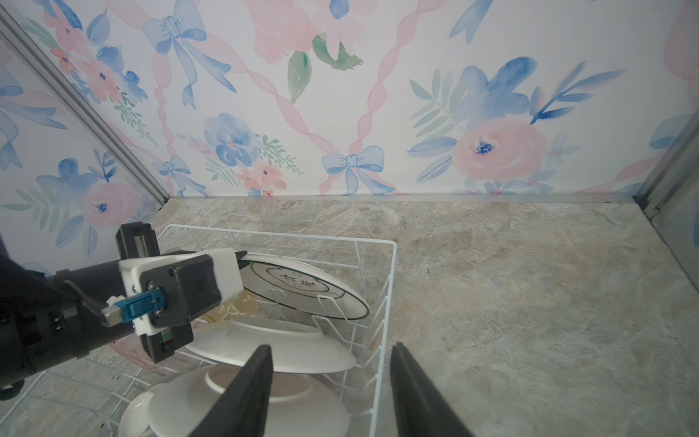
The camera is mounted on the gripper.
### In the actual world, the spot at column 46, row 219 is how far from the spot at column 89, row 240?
Roughly 10.0 cm

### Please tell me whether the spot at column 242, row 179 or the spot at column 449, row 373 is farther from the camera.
The spot at column 242, row 179

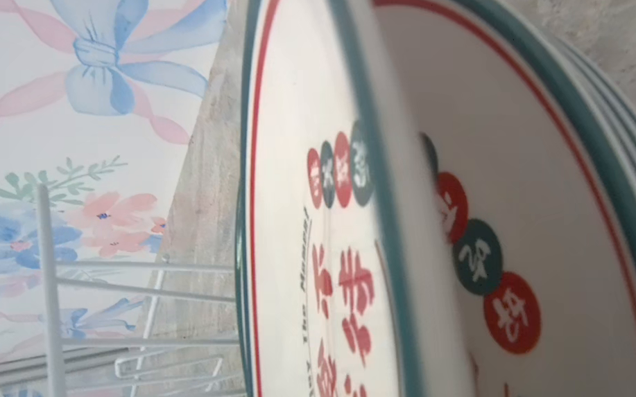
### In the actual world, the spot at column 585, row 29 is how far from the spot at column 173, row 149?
Roughly 48.4 cm

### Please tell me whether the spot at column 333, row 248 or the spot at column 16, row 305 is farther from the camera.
The spot at column 16, row 305

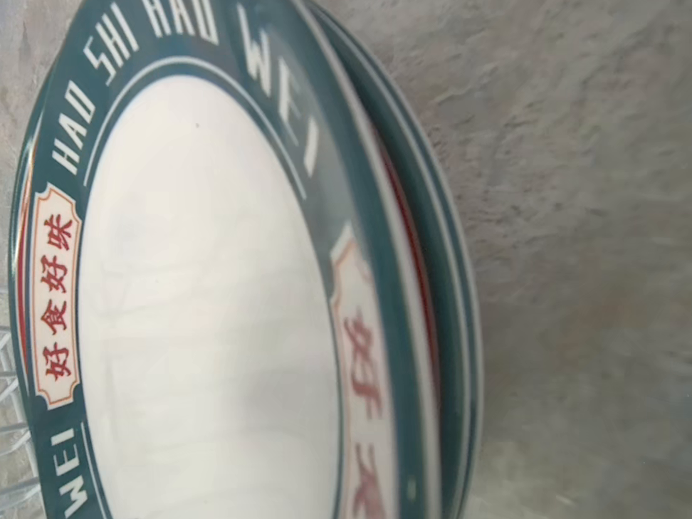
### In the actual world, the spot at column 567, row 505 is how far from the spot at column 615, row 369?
Roughly 3.0 cm

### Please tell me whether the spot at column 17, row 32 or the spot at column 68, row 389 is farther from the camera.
The spot at column 17, row 32

